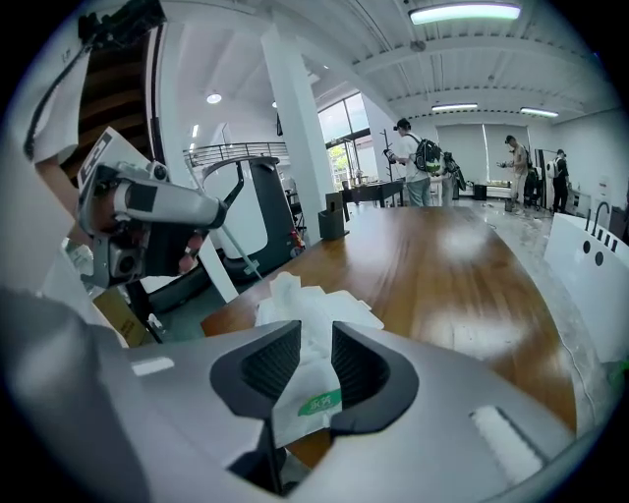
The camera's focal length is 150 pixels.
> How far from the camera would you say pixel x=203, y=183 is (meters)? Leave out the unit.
0.97
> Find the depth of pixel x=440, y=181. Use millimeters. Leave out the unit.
2199
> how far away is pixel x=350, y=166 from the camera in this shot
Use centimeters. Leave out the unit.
565
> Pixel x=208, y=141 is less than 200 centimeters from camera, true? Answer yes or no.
No.
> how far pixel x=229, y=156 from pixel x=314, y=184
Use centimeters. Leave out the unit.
614
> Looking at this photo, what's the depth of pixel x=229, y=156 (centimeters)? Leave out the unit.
489
